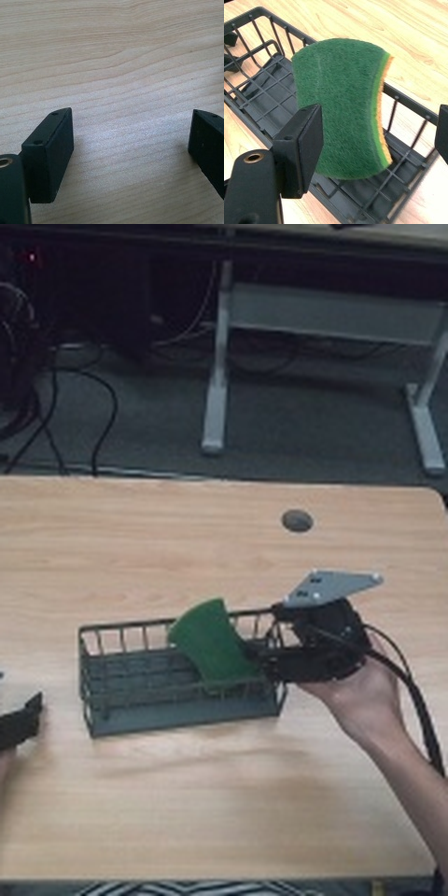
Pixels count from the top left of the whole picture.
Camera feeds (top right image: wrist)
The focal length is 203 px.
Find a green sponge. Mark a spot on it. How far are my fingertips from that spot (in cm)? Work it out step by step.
Where the fingertips would meet: at (378, 127), depth ~ 11.2 cm
Green sponge: at (340, 112), depth ~ 14.1 cm
Ahead = object depth - fingertip depth = 14.1 - 11.2 = 2.9 cm
Right of the fingertips ~ -2.4 cm
Down from the fingertips ~ -0.8 cm
Distance = sqrt(ahead**2 + right**2 + down**2) = sqrt(2.9**2 + (-2.4)**2 + (-0.8)**2) = 3.8 cm
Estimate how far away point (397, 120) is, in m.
0.258
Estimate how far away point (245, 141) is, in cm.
24.0
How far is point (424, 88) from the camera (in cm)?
28.8
